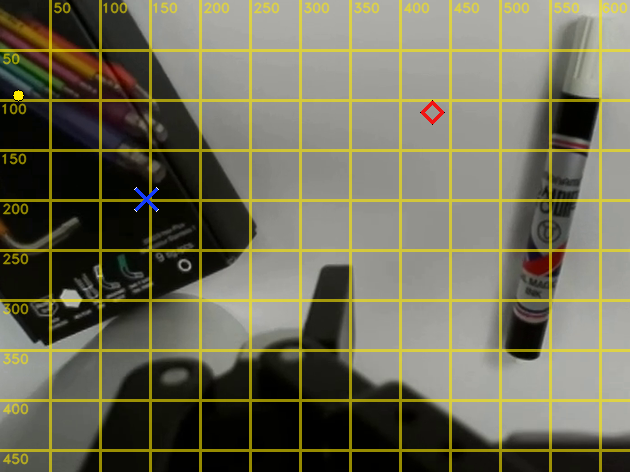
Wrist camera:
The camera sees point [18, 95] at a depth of 25 cm.
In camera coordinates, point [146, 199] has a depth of 26 cm.
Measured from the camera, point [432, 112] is 26 cm away.
